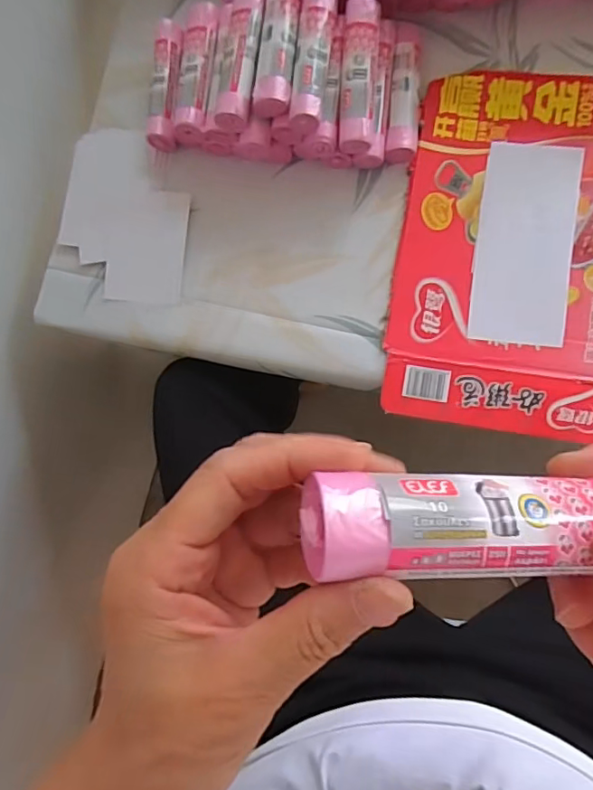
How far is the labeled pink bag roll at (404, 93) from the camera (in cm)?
47.0
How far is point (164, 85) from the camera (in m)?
0.48
